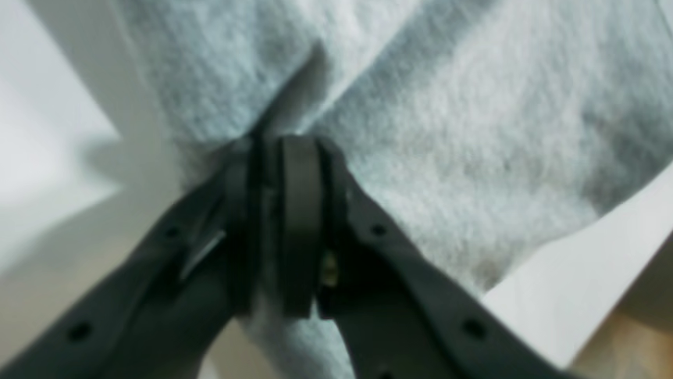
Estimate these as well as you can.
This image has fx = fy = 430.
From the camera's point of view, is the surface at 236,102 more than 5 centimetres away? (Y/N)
Y

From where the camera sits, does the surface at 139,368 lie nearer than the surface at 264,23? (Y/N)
Y

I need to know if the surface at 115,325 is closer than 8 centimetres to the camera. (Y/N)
Y

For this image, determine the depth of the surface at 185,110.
10.1 centimetres

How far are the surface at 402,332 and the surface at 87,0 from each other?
10.4 centimetres

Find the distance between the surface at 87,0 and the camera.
9.7 centimetres

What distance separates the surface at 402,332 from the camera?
7.3 centimetres

